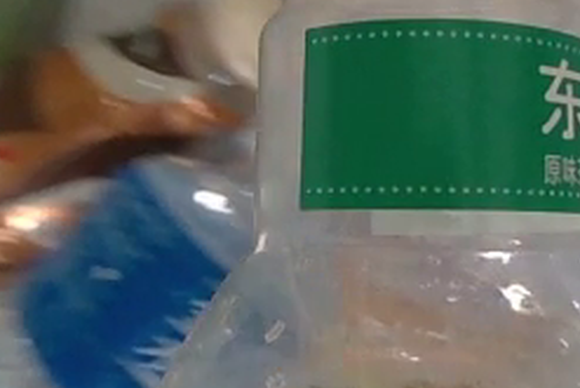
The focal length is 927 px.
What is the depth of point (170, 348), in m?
0.209
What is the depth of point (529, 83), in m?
0.090
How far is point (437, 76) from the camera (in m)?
0.088
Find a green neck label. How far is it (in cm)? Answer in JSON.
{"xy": [454, 119], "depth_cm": 8.8}
